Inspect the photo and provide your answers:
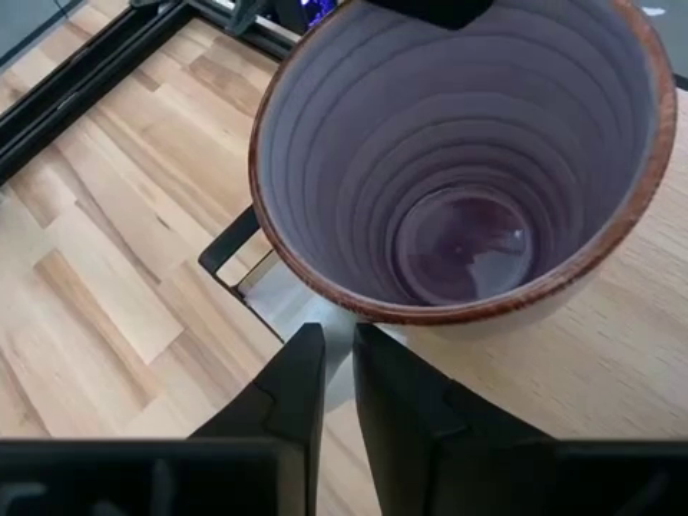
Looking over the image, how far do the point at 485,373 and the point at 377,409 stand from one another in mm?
258

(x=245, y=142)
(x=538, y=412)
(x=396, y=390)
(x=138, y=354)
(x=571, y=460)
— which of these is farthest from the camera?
(x=245, y=142)

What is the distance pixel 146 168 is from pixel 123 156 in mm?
38

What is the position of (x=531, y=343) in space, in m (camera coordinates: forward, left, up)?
(0.328, -0.126, -0.058)

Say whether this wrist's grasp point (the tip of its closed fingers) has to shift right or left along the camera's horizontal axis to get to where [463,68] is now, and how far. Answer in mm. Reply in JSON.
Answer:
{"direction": "right", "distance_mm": 36}

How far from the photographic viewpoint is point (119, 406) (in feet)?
1.17

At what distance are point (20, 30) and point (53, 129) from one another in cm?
258.1

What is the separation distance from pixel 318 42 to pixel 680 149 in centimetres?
35.8

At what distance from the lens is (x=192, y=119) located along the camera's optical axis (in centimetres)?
48.8

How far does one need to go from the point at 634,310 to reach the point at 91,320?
1.398 ft

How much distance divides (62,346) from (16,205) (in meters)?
0.20

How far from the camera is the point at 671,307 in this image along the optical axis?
32.3cm

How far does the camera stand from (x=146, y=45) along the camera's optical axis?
1.801 ft

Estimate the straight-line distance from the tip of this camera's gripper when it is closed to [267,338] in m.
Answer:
0.26

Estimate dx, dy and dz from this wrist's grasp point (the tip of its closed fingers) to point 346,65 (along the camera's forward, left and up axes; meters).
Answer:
(0.027, 0.000, 0.076)

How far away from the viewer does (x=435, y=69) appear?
0.481ft

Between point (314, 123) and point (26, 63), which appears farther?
point (26, 63)

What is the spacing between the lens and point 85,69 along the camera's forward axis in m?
0.55

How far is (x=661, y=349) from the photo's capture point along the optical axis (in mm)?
313

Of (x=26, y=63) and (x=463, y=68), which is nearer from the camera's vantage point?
(x=463, y=68)

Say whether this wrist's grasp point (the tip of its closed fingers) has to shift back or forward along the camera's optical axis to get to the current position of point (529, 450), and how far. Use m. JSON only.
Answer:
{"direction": "back", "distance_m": 0.066}

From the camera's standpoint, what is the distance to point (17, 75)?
58.5cm

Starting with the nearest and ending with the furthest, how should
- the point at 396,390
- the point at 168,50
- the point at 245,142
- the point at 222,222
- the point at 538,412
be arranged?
the point at 396,390 < the point at 538,412 < the point at 222,222 < the point at 245,142 < the point at 168,50

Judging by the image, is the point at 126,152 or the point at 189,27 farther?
the point at 189,27

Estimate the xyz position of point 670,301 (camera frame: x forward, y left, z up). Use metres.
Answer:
(0.325, -0.214, -0.029)

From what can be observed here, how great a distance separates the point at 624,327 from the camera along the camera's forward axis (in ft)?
1.06

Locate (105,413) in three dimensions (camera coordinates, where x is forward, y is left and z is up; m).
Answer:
(0.355, 0.192, -0.125)
